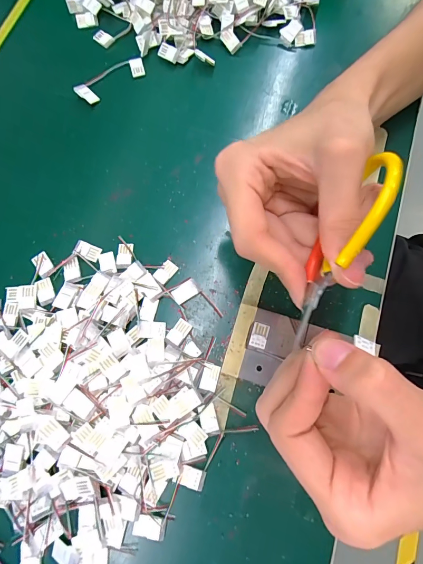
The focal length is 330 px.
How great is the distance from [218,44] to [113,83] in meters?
0.105

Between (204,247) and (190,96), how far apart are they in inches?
5.65

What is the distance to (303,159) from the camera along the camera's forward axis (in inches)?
6.56

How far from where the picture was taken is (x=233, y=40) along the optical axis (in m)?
0.294

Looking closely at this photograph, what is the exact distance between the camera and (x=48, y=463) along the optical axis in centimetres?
21.4

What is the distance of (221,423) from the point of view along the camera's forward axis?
0.744 ft

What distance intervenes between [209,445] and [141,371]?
0.066 metres

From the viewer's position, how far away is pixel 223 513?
216mm

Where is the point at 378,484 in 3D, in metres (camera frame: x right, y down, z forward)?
(0.068, 0.082, 0.137)

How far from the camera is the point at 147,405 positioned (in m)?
0.220

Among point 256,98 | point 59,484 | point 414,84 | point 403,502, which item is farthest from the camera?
point 256,98

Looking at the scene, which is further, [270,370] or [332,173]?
[270,370]

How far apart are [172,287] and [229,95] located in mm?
181

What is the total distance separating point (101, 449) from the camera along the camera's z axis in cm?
21.0

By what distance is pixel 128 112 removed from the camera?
28.8cm

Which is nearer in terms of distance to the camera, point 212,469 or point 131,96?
point 212,469

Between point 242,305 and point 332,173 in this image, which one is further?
point 242,305

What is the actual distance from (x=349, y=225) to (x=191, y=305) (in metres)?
0.132

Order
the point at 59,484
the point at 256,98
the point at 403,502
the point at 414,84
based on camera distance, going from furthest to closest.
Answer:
1. the point at 256,98
2. the point at 414,84
3. the point at 59,484
4. the point at 403,502

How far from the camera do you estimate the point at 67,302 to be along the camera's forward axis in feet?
0.799

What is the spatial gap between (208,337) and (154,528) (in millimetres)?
120

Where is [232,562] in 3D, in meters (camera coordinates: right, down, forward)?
(0.013, 0.170, 0.209)

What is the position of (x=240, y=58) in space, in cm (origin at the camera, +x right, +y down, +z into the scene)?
(2.7, -21.2, 30.5)
